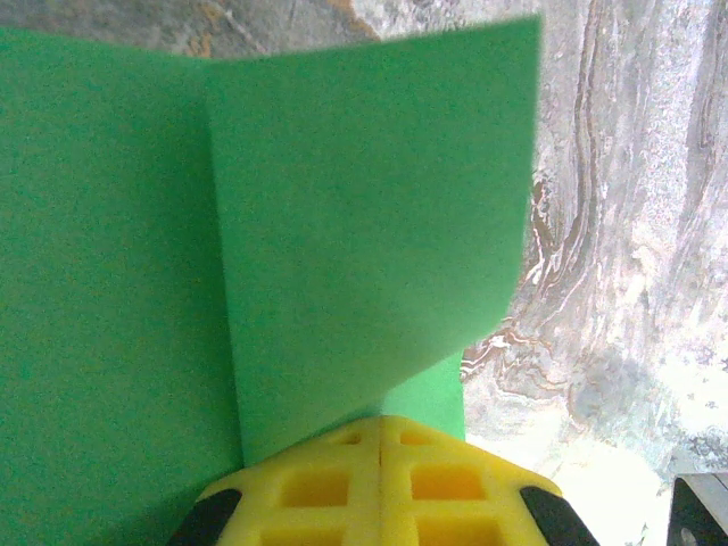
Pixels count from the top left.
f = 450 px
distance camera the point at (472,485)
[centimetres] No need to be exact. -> 7 centimetres
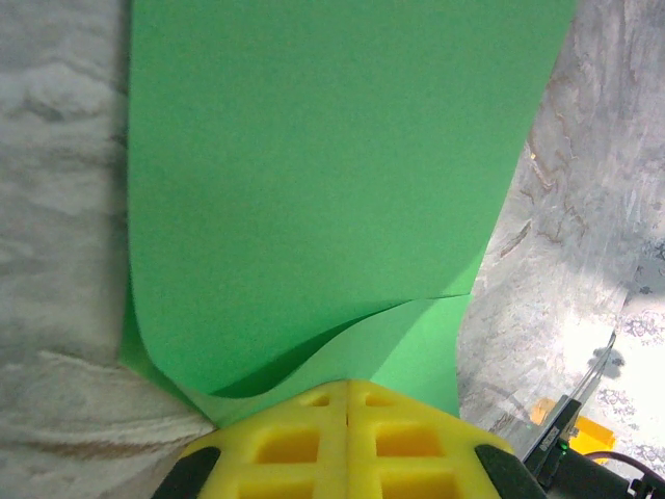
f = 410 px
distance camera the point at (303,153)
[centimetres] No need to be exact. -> 6 centimetres
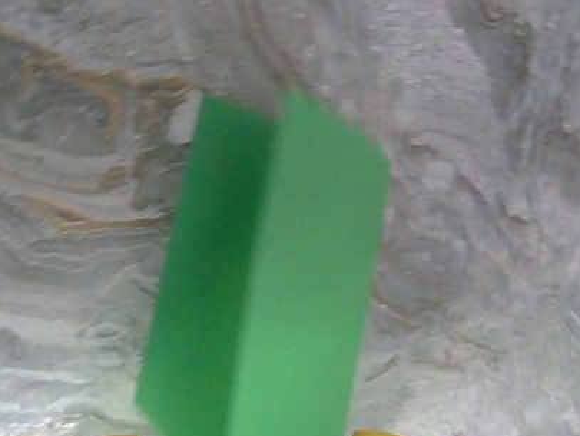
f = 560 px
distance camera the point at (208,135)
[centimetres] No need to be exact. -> 18 centimetres
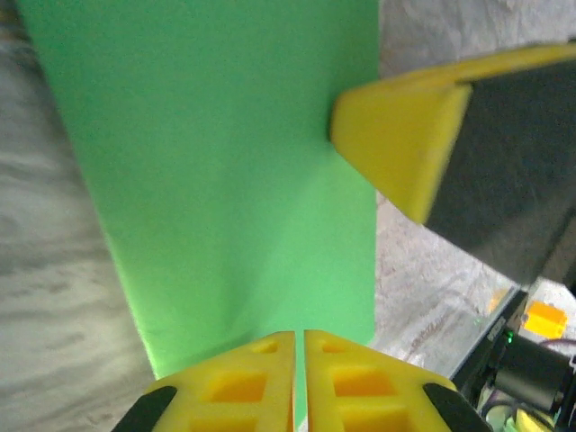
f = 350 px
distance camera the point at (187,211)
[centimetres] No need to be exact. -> 8 centimetres
